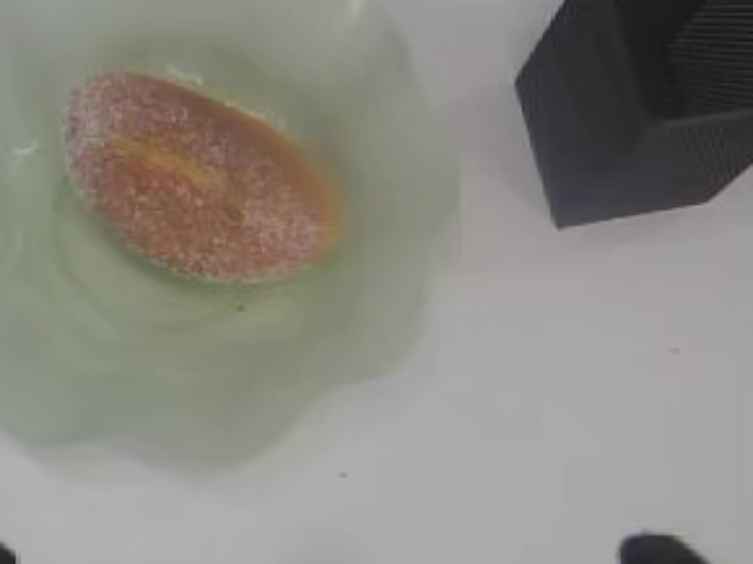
What's the minimum gripper opening that fits around the bread, in centimeters? A rough figure will do. Leave out the unit. -> 7
Measure the bread for me, longest side. (Unit: centimeters) A rough figure will do. Leave out the unit. -> 11
From where this photo was taken, how far away is the bread, in centimeters? A rough figure will do. Leave out the unit. -> 47
